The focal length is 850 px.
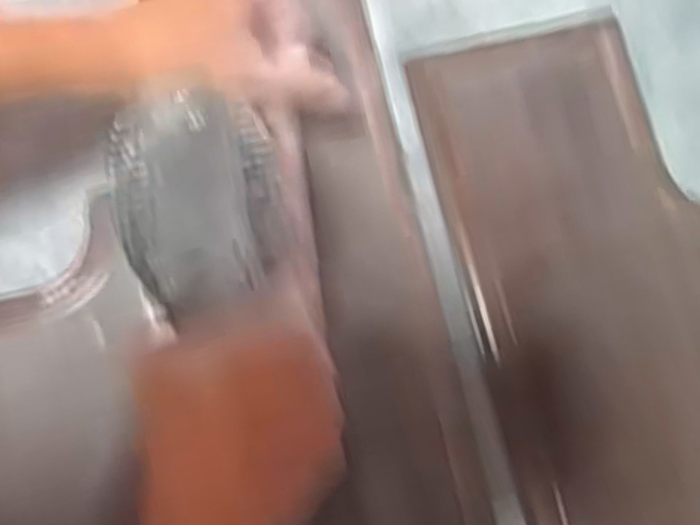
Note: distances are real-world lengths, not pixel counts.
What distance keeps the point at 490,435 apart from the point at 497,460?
0.69 inches

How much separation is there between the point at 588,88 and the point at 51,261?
39.7 centimetres

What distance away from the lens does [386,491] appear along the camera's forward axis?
0.61m

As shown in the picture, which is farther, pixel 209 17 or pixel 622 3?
pixel 622 3

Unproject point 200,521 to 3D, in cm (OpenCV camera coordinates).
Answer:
(-6.7, 11.6, 38.6)

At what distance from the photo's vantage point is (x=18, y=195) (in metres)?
0.59

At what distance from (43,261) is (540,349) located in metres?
0.35

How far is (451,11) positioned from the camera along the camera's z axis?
61.7 cm

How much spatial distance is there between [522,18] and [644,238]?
0.18 m

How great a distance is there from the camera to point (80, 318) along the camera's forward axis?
0.57 meters

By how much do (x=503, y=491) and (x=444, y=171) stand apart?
0.23 m

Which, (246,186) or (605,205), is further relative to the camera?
(605,205)

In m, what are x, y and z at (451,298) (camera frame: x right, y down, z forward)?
(0.072, 0.026, 0.616)

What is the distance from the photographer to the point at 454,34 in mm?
613

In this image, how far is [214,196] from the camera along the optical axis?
0.38m

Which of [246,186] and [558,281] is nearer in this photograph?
[246,186]

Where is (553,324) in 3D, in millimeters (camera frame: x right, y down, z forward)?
(144, 43, 616)

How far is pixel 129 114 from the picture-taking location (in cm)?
39.8

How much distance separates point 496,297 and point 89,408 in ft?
0.96

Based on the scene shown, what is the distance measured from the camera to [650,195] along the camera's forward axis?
2.015ft

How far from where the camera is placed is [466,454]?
2.001ft
